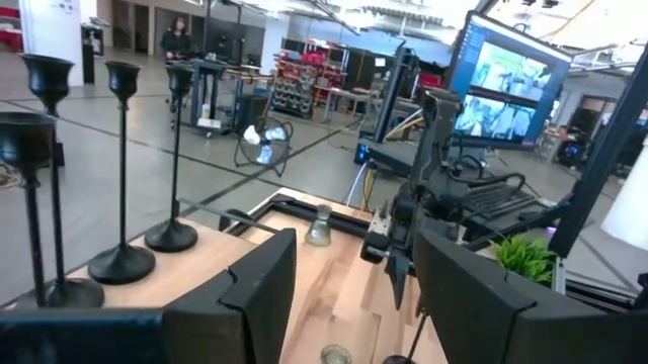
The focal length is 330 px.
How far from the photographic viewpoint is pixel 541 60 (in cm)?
102.9

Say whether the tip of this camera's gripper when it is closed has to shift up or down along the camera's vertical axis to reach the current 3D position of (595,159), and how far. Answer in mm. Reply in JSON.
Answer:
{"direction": "up", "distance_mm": 70}

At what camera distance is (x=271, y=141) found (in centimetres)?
349.9

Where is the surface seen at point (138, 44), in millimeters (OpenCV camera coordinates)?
(-2597, -1928, 4471)

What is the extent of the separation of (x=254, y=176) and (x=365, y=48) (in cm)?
260.9

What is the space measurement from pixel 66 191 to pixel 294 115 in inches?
116.47

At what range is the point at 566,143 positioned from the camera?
408.1cm

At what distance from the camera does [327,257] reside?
2.233 feet

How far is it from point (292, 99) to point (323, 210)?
379.1 cm

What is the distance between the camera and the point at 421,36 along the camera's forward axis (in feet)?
13.653

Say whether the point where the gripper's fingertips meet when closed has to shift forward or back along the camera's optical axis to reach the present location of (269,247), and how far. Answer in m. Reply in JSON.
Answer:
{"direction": "back", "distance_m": 0.021}

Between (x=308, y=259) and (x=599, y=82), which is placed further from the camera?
(x=599, y=82)

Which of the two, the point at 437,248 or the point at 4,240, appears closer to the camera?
the point at 437,248

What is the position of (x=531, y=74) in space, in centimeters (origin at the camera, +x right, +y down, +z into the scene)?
(65.1, -35.3, 103.6)

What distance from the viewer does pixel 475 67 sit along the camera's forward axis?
2.974 ft

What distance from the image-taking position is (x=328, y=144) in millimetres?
3929

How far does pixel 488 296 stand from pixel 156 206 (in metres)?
2.274

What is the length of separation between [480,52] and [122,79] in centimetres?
88.9

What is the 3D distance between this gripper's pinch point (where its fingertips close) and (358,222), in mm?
739

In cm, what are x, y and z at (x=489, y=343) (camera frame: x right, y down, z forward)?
(3.3, 3.2, 6.6)

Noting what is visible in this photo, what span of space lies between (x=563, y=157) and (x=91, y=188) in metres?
4.957

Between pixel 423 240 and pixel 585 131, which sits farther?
pixel 585 131

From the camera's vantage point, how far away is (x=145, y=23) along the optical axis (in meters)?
4.334

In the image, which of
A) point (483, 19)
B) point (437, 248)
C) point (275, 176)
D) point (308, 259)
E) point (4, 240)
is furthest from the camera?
point (275, 176)

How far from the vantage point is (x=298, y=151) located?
3.492 meters

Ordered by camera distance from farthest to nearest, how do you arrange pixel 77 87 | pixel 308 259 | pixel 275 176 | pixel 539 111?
pixel 77 87, pixel 275 176, pixel 539 111, pixel 308 259

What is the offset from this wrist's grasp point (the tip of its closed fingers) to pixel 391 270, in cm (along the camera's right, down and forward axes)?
(9.1, 11.5, 40.4)
